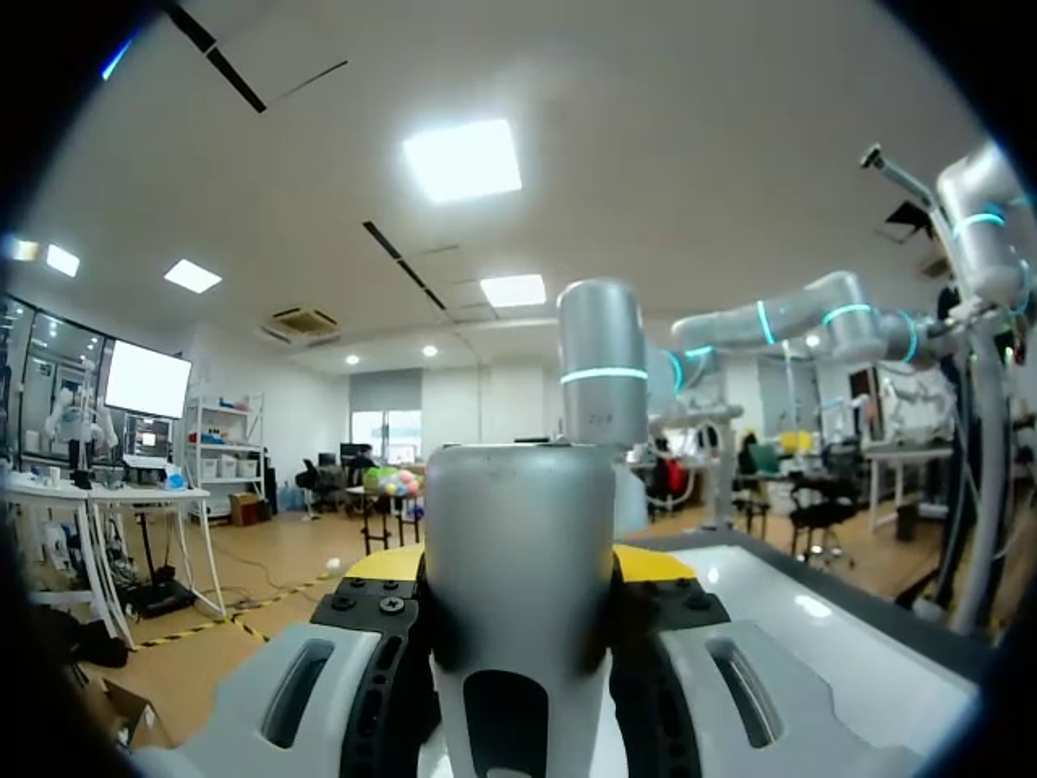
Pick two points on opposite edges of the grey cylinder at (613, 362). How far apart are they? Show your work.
Physical span: about 9.2 cm
Endpoints: (560, 365), (643, 361)
Span in pixels = sqrt((643 - 560)^2 + (365 - 361)^2) = 83 px
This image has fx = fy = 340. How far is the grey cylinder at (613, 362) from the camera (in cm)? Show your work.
Depth = focal length * physical span / span in pixels = 340 * 9.2 / 83 = 37.7 cm
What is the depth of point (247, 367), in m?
3.634
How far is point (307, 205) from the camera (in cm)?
171.3
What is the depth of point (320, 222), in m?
1.938
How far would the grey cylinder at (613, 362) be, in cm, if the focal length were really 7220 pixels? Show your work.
Depth = focal length * physical span / span in pixels = 7220 * 9.2 / 83 = 800.3 cm
